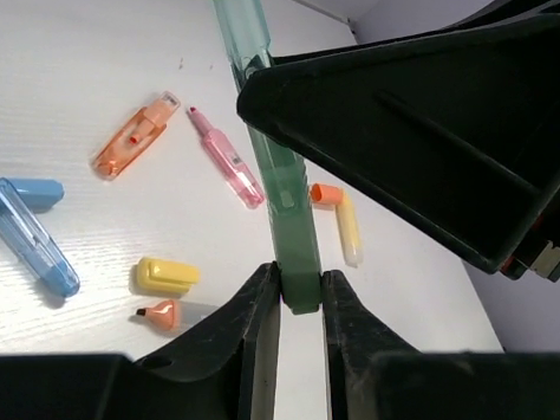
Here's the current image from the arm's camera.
Prompt: For the shortest reach from an image edge to the yellow highlighter near x=157, y=275, should the arm enter from the left or right edge?
Response: left

Prompt: If a gradient fades the image to black at its bottom edge, which of the pink highlighter near x=215, y=142 or the yellow highlighter near x=157, y=275 would be dimmed more?
Response: the yellow highlighter

